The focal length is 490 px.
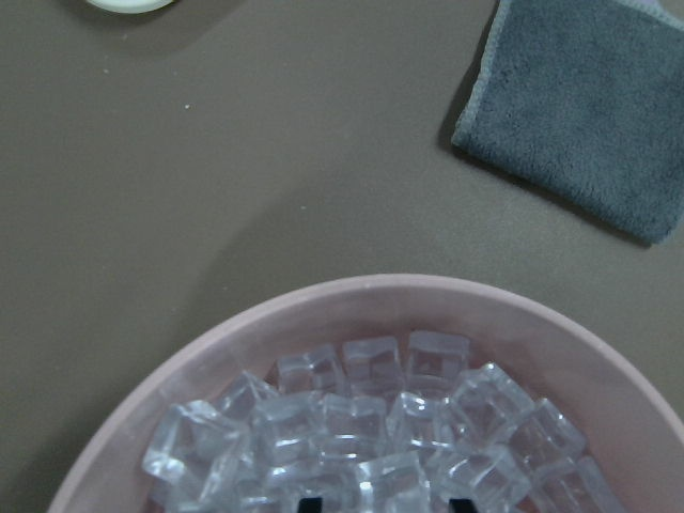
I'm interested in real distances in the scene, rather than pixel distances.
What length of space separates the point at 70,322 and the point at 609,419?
0.723 ft

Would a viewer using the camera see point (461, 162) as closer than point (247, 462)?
No

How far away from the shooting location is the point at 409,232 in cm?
24.5

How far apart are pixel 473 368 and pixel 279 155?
0.134 metres

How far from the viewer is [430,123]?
0.253m

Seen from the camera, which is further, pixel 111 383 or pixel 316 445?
pixel 111 383

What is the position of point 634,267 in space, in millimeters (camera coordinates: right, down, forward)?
(151, 7, 256)

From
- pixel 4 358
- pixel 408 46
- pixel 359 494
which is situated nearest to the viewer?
pixel 359 494

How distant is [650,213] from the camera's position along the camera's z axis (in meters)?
0.248

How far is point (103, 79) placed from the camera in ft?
0.780

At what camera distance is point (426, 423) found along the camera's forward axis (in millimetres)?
175

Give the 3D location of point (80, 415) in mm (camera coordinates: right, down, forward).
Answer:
(-116, 71, 217)

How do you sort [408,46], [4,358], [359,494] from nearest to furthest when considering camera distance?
1. [359,494]
2. [4,358]
3. [408,46]

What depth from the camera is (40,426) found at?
21.5cm

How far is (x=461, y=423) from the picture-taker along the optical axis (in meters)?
0.177

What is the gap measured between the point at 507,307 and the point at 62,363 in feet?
0.627

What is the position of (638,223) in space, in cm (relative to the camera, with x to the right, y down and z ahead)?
(14.8, -1.6, 24.7)

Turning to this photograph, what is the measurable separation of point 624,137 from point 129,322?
0.261m

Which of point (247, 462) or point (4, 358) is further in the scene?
point (4, 358)

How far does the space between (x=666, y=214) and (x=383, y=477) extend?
0.195 m

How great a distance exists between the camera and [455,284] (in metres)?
0.143

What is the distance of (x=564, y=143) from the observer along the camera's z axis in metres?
0.247

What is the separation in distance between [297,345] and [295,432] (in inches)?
1.19
